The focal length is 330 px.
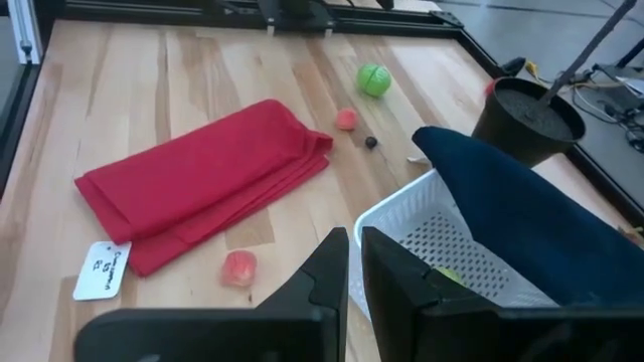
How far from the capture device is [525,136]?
382 mm

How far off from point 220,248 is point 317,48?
402 mm

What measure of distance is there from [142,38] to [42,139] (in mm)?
223

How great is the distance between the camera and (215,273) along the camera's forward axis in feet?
0.952

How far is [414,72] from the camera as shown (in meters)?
0.583

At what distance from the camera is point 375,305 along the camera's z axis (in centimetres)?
8.2

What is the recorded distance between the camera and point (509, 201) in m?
0.291

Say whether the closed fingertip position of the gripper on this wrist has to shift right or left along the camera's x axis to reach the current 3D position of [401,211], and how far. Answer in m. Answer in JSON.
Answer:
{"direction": "right", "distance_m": 0.067}

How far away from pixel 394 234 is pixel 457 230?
7.6 cm

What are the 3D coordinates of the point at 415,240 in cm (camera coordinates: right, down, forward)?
(9.8, 6.1, 34.6)

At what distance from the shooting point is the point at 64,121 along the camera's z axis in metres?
0.360

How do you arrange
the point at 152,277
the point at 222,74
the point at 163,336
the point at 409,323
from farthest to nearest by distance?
the point at 222,74 → the point at 152,277 → the point at 409,323 → the point at 163,336

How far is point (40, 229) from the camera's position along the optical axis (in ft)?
0.924

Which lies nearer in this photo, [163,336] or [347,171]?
[163,336]

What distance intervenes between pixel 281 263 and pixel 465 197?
18.1 centimetres

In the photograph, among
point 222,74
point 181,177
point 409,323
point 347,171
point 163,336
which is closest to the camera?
point 163,336

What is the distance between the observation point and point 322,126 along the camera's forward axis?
1.446 feet

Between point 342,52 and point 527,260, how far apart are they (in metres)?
0.448

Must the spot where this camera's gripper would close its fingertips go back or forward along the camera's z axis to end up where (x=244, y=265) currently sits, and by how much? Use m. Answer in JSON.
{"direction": "forward", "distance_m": 0.173}

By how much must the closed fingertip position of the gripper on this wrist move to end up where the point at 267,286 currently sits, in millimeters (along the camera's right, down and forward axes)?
(-60, 74, 184)

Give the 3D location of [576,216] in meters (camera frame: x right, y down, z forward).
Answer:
(0.205, 0.027, 0.262)

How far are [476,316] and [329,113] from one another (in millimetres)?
439

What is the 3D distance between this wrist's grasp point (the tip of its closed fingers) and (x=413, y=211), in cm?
25.2

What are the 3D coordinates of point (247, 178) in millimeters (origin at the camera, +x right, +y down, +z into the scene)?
(-79, -5, 344)

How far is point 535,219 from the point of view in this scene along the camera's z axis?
279 millimetres

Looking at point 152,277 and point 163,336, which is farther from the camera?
point 152,277
